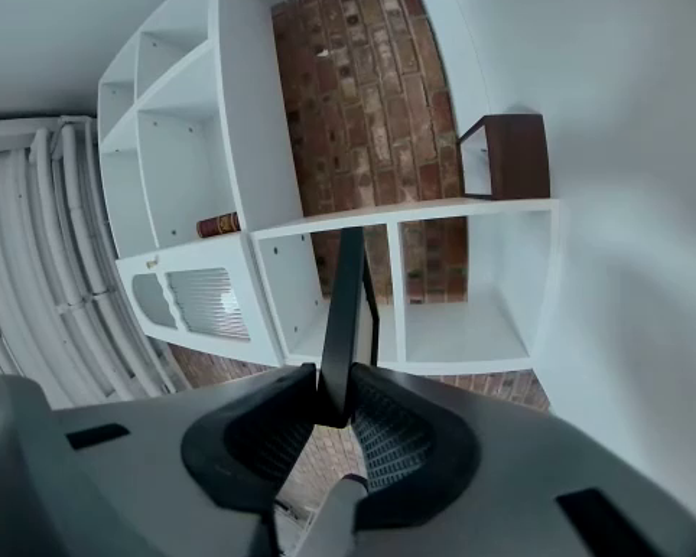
Tell me how far into the scene the book at (220,224) sits, measured from the camera. Answer in a sentence.
Answer:
Along the camera's viewing axis, the book at (220,224) is 0.462m out.
camera to the point at (161,287) distance pls
Answer in a sentence.
Answer:
From the look of it, the point at (161,287) is 0.489m from the camera.
Say the depth of the point at (445,158). Answer in a sentence.
Answer:
The estimated depth of the point at (445,158) from the camera is 0.492m.
Assess if the point at (283,283) is at a larger distance from the camera than the point at (202,163). Reply YES or NO.
Answer:
NO
How far off is the point at (155,95) from whoever took this picture? Answer in a sentence.
Answer:
From where the picture was taken, the point at (155,95) is about 0.303m away.
From the camera, how far is the point at (429,183)? Answer in a sentence.
Answer:
The estimated depth of the point at (429,183) from the camera is 0.527m.
I want to know how far the book at (220,224) is from the point at (202,163). Answer in a sentence.
Answer:
The point at (202,163) lies at a distance from the book at (220,224) of about 0.297m.
So how far away from us is the point at (348,207) in this picture? Answer in a sentence.
Answer:
The point at (348,207) lies at roughly 0.602m from the camera.
